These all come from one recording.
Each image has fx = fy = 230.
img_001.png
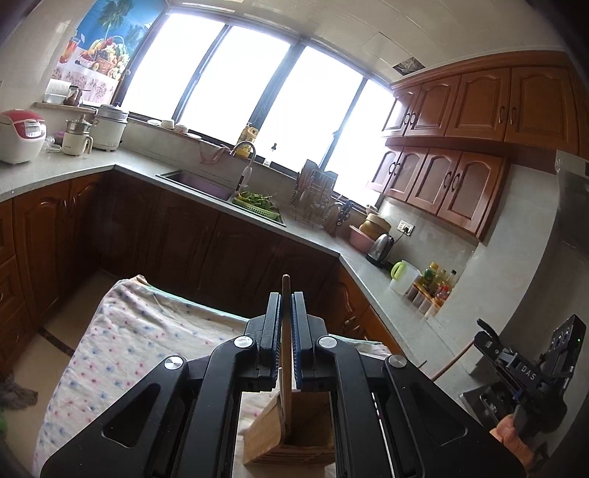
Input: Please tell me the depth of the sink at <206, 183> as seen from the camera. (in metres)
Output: approximately 1.493 m
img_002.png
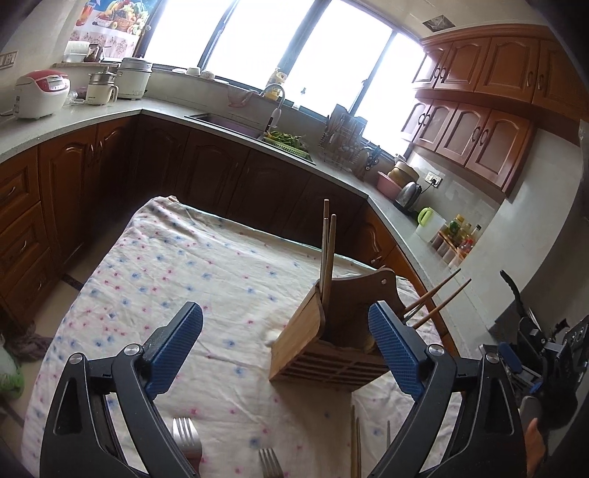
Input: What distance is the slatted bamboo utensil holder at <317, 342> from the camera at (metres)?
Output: approximately 0.205 m
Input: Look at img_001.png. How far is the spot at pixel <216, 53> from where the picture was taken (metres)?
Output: approximately 1.388 m
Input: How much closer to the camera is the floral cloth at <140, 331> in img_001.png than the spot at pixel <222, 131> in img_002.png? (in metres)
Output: 0.713 m
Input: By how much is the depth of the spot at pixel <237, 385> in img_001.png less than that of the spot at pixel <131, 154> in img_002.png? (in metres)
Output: 1.014 m
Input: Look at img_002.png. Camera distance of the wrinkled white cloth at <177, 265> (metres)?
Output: approximately 0.351 m
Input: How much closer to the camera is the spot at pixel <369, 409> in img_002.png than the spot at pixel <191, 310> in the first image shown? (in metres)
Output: 0.191 m
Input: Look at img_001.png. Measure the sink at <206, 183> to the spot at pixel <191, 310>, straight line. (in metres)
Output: approximately 1.223 m
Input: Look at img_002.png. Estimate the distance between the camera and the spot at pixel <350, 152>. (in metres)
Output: approximately 1.456 m
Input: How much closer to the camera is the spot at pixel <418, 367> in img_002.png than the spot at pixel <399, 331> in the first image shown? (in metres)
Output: 0.624 m
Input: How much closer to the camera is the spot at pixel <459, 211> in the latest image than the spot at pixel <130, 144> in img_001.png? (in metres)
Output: 0.289 m
